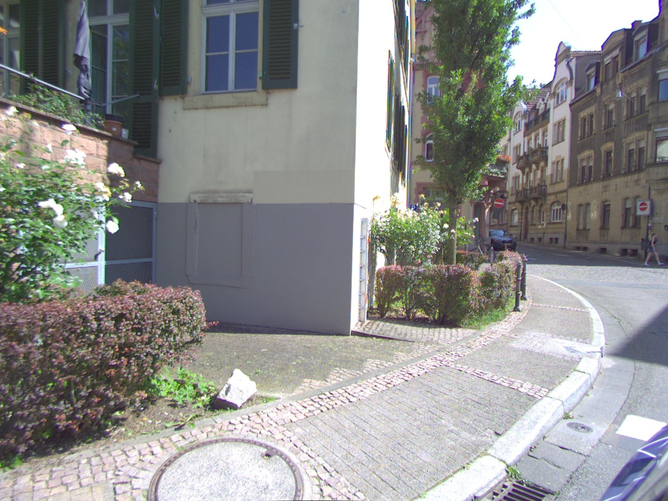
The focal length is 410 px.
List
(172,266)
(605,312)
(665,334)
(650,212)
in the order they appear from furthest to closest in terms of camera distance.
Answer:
(650,212) → (605,312) → (665,334) → (172,266)

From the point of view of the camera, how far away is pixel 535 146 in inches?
1617

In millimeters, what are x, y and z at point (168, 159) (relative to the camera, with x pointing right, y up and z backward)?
(-2491, 1311, -6100)

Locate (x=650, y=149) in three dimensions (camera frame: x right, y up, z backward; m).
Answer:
(19.28, 5.94, -26.05)

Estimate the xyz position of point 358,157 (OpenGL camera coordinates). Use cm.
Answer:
(31, 122, -562)

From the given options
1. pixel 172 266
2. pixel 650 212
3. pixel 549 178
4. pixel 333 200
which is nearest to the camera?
pixel 333 200

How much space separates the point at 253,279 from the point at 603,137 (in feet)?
110

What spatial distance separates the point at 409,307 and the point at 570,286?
8679mm

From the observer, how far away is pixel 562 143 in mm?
36932

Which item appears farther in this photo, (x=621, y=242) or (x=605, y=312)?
(x=621, y=242)

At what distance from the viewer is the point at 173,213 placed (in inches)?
240

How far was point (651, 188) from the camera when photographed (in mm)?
25732

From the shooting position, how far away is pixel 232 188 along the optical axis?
5.90 meters

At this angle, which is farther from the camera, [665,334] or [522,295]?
[522,295]

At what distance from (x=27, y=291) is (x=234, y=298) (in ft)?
10.2

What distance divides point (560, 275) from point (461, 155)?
7.98 metres

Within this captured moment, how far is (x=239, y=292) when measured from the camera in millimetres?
5895

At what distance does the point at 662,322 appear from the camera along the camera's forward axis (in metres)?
7.88

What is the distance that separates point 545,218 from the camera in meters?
40.9

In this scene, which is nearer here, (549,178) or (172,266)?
(172,266)

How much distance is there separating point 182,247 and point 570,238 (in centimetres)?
3640

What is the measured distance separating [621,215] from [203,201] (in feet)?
102

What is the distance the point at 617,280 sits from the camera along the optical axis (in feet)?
48.6
